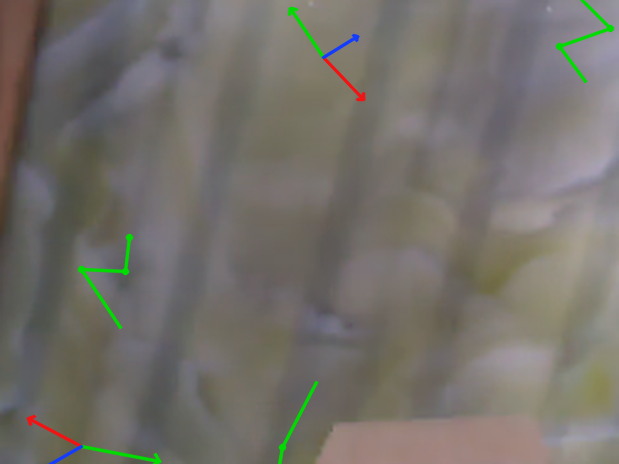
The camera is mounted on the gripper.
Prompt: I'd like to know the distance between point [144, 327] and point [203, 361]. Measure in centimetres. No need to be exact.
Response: 2 cm

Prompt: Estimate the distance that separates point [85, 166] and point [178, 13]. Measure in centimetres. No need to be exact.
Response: 5 cm

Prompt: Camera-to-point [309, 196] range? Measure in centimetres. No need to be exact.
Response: 34 cm

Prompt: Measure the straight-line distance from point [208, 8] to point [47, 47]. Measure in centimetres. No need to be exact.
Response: 5 cm

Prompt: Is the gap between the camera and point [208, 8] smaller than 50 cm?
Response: Yes

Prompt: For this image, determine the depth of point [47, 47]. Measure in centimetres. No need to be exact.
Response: 35 cm

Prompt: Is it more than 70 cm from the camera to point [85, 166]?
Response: No

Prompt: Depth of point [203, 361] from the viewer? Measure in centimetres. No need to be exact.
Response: 35 cm

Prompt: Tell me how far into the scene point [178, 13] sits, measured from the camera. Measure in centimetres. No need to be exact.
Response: 34 cm

